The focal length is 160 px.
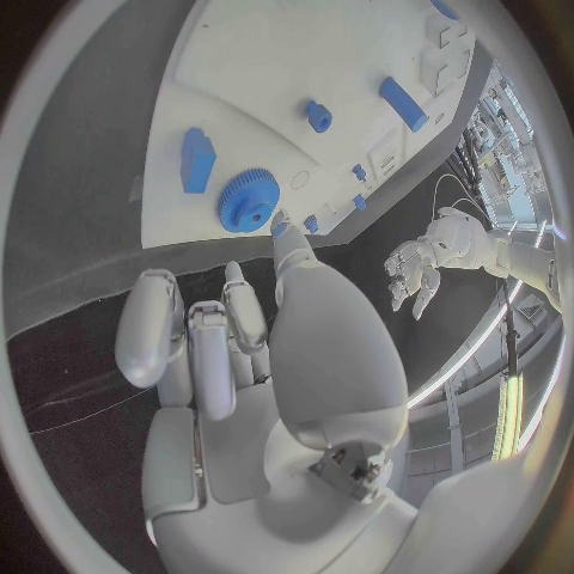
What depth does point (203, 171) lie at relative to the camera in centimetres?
6.9

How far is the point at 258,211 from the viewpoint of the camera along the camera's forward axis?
137 mm

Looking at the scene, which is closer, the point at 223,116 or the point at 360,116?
the point at 223,116

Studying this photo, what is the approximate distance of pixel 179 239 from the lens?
140 millimetres

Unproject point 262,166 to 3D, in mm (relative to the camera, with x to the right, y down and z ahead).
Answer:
(-16, -82, 123)

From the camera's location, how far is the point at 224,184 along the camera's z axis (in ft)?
0.386

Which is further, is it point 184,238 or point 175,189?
point 184,238

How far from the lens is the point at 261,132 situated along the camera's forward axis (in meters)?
0.093

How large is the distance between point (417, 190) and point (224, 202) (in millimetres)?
809

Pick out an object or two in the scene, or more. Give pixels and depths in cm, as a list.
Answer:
- gear (249, 199): 12.5 cm

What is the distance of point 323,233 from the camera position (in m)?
0.395

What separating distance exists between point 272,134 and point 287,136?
0.045 feet

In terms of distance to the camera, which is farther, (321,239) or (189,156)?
(321,239)

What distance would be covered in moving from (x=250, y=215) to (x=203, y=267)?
0.407 feet

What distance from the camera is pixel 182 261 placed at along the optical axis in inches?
7.03

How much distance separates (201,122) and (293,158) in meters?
0.089

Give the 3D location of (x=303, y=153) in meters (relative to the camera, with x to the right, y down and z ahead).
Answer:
(0.020, -0.100, 0.131)

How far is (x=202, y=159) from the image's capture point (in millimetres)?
64
